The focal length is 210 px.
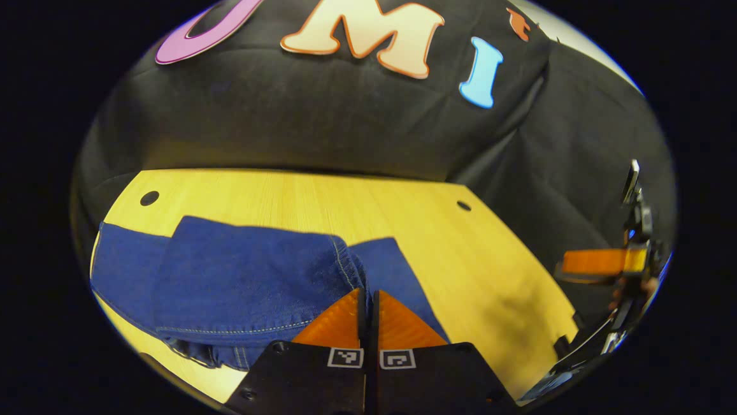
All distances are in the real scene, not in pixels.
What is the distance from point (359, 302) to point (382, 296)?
1.9 centimetres

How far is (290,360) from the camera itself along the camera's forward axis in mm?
53

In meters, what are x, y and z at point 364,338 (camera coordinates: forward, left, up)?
(0.081, 0.003, -0.074)

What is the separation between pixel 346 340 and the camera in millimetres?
78

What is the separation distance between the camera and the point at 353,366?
52 mm

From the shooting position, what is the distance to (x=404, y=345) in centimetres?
7.2

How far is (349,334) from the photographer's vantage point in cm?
8.3

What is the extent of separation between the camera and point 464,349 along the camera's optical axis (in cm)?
5.8

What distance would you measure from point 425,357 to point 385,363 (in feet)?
0.052

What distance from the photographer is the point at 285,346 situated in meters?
0.061

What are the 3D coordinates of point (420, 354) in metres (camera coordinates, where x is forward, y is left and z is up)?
(0.058, -0.020, -0.065)

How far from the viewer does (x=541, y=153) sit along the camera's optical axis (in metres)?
0.490
